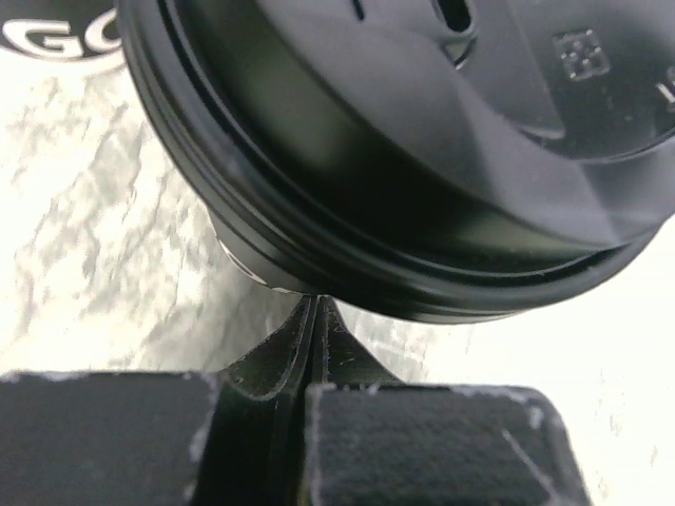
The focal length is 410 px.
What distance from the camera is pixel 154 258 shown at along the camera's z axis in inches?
5.51

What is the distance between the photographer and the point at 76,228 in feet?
0.44

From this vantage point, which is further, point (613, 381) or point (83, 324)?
point (613, 381)

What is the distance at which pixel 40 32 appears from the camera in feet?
0.40

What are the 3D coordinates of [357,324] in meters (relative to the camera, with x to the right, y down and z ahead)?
(0.008, 0.026, 0.159)

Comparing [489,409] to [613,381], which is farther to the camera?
[613,381]

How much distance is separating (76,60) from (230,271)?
8.7cm

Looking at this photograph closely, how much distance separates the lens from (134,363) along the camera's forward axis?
0.434ft

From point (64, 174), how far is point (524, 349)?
19.2 cm

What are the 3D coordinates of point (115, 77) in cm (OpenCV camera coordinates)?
(-7.9, -6.4, 14.7)

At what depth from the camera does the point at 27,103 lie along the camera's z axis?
13.6cm

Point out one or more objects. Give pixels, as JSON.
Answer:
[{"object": "lid", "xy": [422, 138]}]

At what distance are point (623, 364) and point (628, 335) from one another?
0.01 m

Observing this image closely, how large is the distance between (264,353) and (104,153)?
0.10 m

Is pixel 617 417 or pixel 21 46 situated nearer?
pixel 21 46

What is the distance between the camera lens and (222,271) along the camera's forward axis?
14.7 cm

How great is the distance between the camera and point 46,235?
131 mm

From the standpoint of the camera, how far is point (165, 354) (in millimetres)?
135
